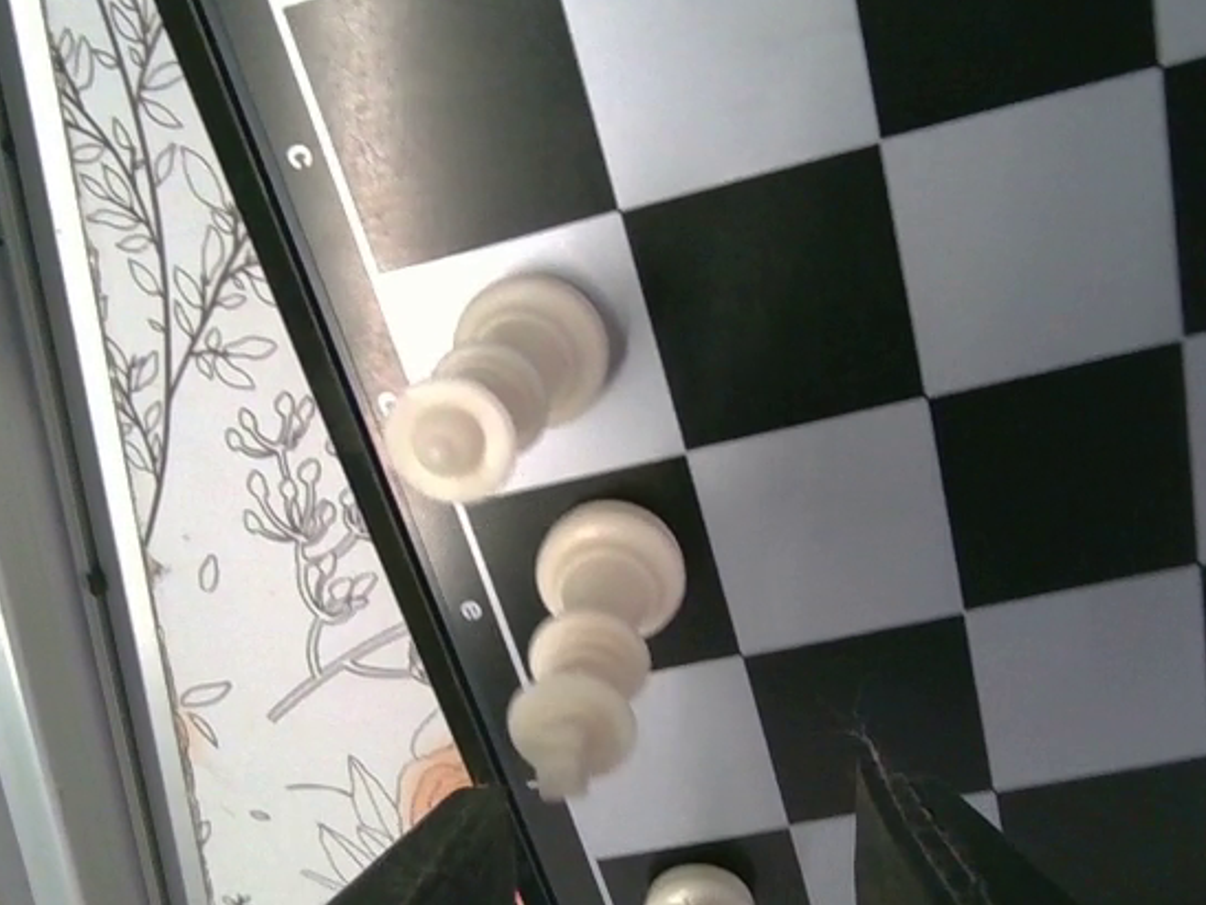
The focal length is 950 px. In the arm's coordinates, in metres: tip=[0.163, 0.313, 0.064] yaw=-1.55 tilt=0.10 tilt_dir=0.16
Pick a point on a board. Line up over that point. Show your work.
Board: at (1090, 260)
Where the gripper would land: (710, 636)
Error right in the image: about 0.047 m
Error up in the image: about 0.051 m
Image right, in the arm's axes = (cos(yaw), sin(yaw)) = (cos(-1.55), sin(-1.55)) = (0.021, -1.000)
Image up, in the arm's axes = (-sin(yaw), cos(yaw)) = (1.000, 0.021)
Move = error right * image right + error up * image up = 0.047 * (0.021, -1.000) + 0.051 * (1.000, 0.021) = (0.052, -0.046) m
Target = tip + move = (0.163, 0.313) + (0.052, -0.046) = (0.215, 0.267) m
Distance to move = sqrt(0.052^2 + (-0.046)^2) = 0.069 m
Already lined up (within 0.02 m)? 0.069 >= 0.02, so no
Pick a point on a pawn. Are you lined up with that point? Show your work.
Pawn: at (520, 375)
Where the gripper would land: (710, 636)
Error right in the image: about -0.017 m
Error up in the image: about 0.043 m
Image right, in the arm's axes = (cos(yaw), sin(yaw)) = (cos(-1.55), sin(-1.55)) = (0.021, -1.000)
Image up, in the arm's axes = (-sin(yaw), cos(yaw)) = (1.000, 0.021)
Move = error right * image right + error up * image up = -0.017 * (0.021, -1.000) + 0.043 * (1.000, 0.021) = (0.043, 0.018) m
Target = tip + move = (0.163, 0.313) + (0.043, 0.018) = (0.206, 0.331) m
Distance to move = sqrt(0.043^2 + 0.018^2) = 0.047 m
Lined up (within 0.02 m)? 0.047 >= 0.02, so no
